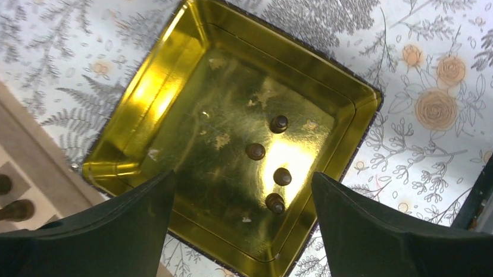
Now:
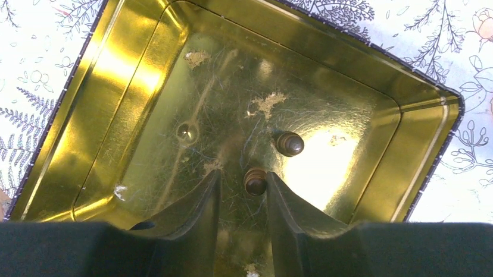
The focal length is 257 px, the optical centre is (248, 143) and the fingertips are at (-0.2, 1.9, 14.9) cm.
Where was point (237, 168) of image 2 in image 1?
[240, 141]
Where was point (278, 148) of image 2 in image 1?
[270, 126]
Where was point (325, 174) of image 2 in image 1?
[302, 148]
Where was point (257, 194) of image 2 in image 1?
[254, 158]
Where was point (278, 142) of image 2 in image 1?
[270, 122]
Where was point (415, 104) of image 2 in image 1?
[362, 102]
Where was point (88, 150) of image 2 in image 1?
[133, 122]
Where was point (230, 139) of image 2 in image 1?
[236, 120]
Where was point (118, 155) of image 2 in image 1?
[152, 128]
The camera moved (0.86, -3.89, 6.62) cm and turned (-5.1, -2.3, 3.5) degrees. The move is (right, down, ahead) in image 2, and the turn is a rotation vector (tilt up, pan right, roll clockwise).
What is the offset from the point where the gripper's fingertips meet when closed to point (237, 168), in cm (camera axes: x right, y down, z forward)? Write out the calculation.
Match in image 1: (240, 141)
Lens distortion: small
With the camera's turn undone = (240, 141) rotated by (5.1, 2.3, -3.5) degrees = (249, 118)
Disparity in y = 118 - 168 = -50 px
Pixels from centre = 118 - 143 = -25 px
Depth = (focal length * move down - pixels from centre * move ahead) / disparity = (257 * (-3.89) - (-25) * 6.62) / (-50) = (-999.73 - (-165.5)) / (-50) = -834.23 / (-50) = 16.7 cm
Right of the camera = (x - centre x) * depth / focal length = (237 - 248) * 16.7 / 257 = -0.7 cm
Down from the camera = (y - centre y) * depth / focal length = (168 - 143) * 16.7 / 257 = 1.6 cm
Offset = (right, down, depth) - fingertips = (-0.7, 1.6, 16.7) - (-0.2, 1.9, 14.9) = (-0.5, -0.3, 1.8) cm
Would the fingertips close on that exact spot? maybe
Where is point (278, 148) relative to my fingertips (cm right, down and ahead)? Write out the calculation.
Match in image 1: (270, 126)
Lens distortion: small
With the camera's turn undone = (270, 126) rotated by (5.1, 2.3, -3.5) degrees = (279, 101)
Disparity in y = 101 - 148 = -47 px
Pixels from centre = 101 - 143 = -42 px
Depth = (focal length * move down - pixels from centre * move ahead) / disparity = (257 * (-3.89) - (-42) * 6.62) / (-47) = (-999.73 - (-278.04)) / (-47) = -721.69 / (-47) = 15.4 cm
Right of the camera = (x - centre x) * depth / focal length = (278 - 248) * 15.4 / 257 = 1.8 cm
Down from the camera = (y - centre y) * depth / focal length = (148 - 143) * 15.4 / 257 = 0.3 cm
Offset = (right, down, depth) - fingertips = (1.8, 0.3, 15.4) - (-0.2, 1.9, 14.9) = (2.0, -1.6, 0.5) cm
Would the fingertips close on that exact spot? no
